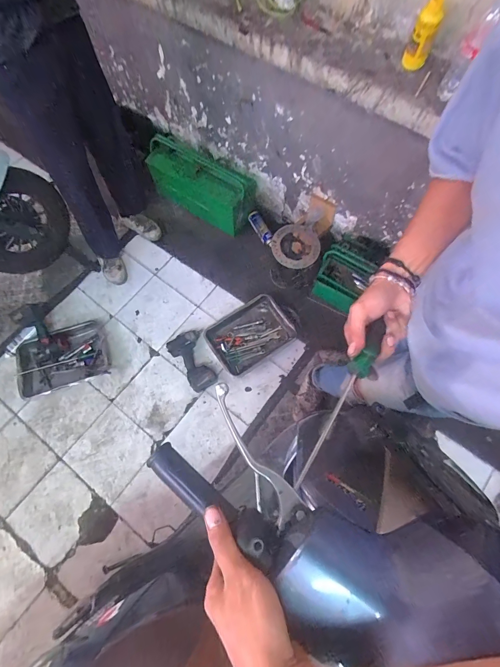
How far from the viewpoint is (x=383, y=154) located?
1.135 metres

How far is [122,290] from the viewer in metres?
1.535

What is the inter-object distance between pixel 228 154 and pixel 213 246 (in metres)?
0.510

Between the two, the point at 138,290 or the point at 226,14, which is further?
the point at 138,290

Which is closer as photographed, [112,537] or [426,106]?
[426,106]

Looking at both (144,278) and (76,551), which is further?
(144,278)

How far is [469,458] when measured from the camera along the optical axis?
1362 millimetres

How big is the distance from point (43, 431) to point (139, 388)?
0.441m

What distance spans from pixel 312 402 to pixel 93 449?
38.86 inches

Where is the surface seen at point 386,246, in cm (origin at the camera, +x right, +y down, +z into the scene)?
(62.8, -40.0, 136.8)

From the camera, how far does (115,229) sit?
1.650m

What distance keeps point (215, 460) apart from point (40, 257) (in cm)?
133.0

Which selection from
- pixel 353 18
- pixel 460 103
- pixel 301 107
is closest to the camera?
pixel 460 103

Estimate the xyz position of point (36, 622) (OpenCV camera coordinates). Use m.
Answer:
(-0.789, 1.068, 1.100)

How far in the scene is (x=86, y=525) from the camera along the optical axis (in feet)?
3.978

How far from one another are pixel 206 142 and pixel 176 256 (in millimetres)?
646

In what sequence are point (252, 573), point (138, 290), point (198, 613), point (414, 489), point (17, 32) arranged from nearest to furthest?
point (252, 573)
point (414, 489)
point (198, 613)
point (17, 32)
point (138, 290)

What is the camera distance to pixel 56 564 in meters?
1.160

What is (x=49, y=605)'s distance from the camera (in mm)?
1109

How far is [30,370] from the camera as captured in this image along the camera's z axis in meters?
1.360

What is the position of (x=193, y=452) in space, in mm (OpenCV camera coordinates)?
(-244, 517, 1294)

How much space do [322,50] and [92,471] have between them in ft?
5.846

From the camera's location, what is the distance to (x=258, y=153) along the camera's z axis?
4.805 ft
